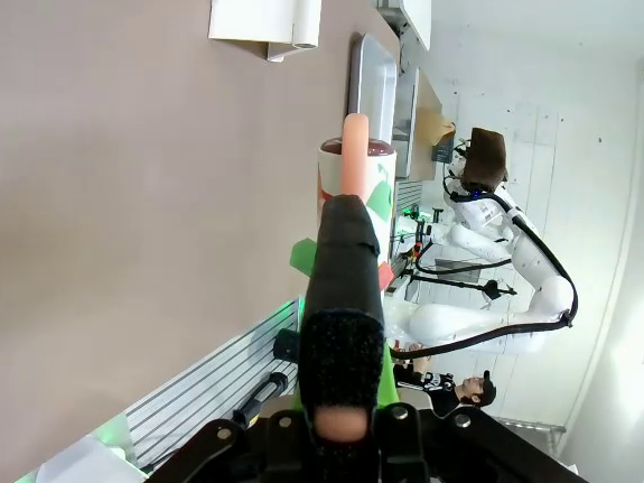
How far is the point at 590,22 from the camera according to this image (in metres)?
2.799

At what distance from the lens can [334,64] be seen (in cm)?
67.3

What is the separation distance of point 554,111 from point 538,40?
0.749 metres

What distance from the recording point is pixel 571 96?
3.293 m

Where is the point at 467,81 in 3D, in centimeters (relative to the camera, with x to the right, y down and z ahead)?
(143.3, -161.6, 365.6)

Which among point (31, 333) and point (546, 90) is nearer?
point (31, 333)

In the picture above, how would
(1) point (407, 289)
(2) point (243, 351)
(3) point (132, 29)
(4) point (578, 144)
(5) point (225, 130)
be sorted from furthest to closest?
(4) point (578, 144) > (1) point (407, 289) > (2) point (243, 351) > (5) point (225, 130) > (3) point (132, 29)

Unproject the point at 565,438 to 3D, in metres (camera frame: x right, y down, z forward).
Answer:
(2.793, 2.220, 3.666)

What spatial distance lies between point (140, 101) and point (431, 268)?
107.03 inches

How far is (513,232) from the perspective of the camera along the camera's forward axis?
1153 millimetres

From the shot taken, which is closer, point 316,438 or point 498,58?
point 316,438

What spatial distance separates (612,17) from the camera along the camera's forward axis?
2.595 m

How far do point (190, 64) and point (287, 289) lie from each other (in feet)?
1.271

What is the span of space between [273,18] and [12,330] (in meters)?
0.365

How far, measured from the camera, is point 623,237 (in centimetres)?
328.0

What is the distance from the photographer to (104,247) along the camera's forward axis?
29.5 cm

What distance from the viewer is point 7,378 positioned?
0.211 metres

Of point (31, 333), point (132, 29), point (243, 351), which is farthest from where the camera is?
point (243, 351)

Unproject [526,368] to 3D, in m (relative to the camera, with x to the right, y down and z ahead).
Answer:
(2.209, 1.337, 3.824)

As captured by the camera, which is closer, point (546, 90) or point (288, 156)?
point (288, 156)

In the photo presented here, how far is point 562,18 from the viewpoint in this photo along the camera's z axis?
292.8 cm

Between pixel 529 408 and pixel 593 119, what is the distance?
316.5 centimetres

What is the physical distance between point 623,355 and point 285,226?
3874 millimetres
